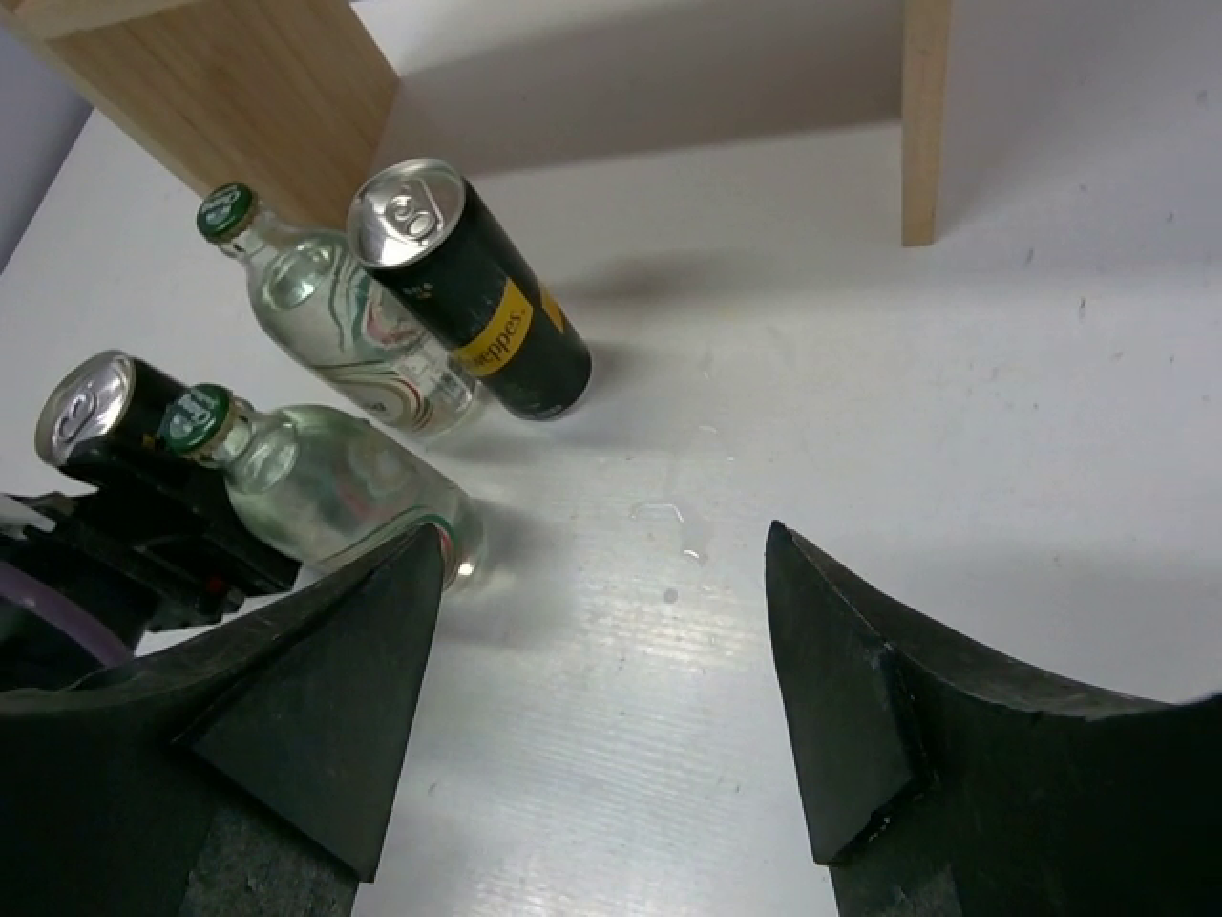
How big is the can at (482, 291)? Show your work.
Actual size ≈ 14.5 cm
Edges: (370, 179), (581, 390)
Apparent size = sqrt((581 - 370)^2 + (390 - 179)^2) = 298 px
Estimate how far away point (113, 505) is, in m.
0.295
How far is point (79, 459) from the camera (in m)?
0.299
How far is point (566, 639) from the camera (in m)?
0.361
